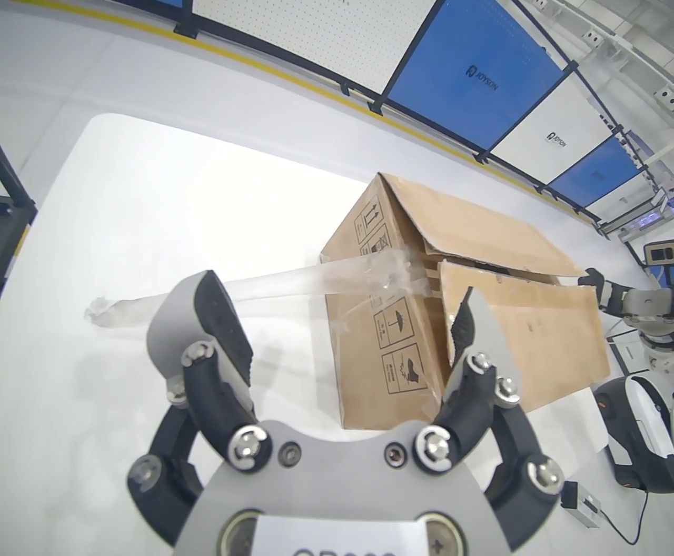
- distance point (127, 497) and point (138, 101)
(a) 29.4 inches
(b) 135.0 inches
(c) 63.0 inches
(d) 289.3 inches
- c
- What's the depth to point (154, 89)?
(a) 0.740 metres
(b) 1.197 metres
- b
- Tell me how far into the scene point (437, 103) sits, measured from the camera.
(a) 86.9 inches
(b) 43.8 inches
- a
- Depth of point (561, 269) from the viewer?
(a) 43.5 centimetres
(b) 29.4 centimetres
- b
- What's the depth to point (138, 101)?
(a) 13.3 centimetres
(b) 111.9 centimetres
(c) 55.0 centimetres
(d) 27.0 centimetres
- b
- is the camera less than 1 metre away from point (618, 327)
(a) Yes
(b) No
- b
